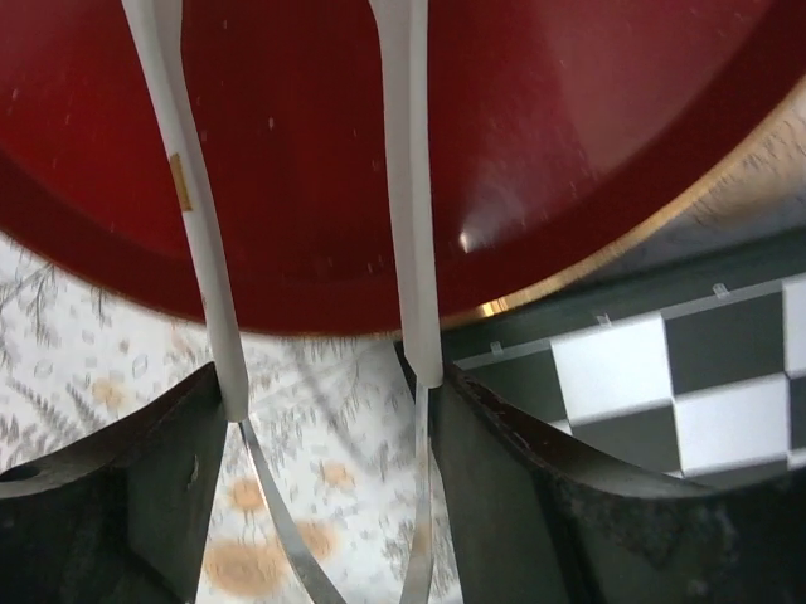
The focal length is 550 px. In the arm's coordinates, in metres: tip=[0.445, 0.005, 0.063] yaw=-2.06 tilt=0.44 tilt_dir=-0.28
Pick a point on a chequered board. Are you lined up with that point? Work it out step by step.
Chequered board: at (707, 386)
Going straight down, the gripper lands at: (342, 310)
Error right in the image ~ 0.125 m
Error up in the image ~ -0.025 m
Image right, in the arm's axes = (cos(yaw), sin(yaw)) = (cos(-2.06), sin(-2.06)) = (-0.470, -0.883)
Image up, in the arm's axes = (-sin(yaw), cos(yaw)) = (0.883, -0.470)
Move = error right * image right + error up * image up = 0.125 * (-0.470, -0.883) + (-0.025) * (0.883, -0.470) = (-0.081, -0.099) m
Target = tip + move = (0.445, 0.005) + (-0.081, -0.099) = (0.364, -0.094) m
Distance to move = sqrt((-0.081)**2 + (-0.099)**2) = 0.128 m
Lined up (within 0.02 m)? 0.128 >= 0.02, so no
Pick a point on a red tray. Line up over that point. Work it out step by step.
Red tray: at (596, 97)
Going straight down, the gripper lands at: (342, 310)
Error right in the image ~ 0.076 m
Error up in the image ~ 0.066 m
Image right, in the arm's axes = (cos(yaw), sin(yaw)) = (cos(-2.06), sin(-2.06)) = (-0.470, -0.883)
Image up, in the arm's axes = (-sin(yaw), cos(yaw)) = (0.883, -0.470)
Move = error right * image right + error up * image up = 0.076 * (-0.470, -0.883) + 0.066 * (0.883, -0.470) = (0.023, -0.098) m
Target = tip + move = (0.445, 0.005) + (0.023, -0.098) = (0.468, -0.093) m
Distance to move = sqrt(0.023**2 + (-0.098)**2) = 0.101 m
Lined up already (within 0.02 m)? 0.101 >= 0.02, so no
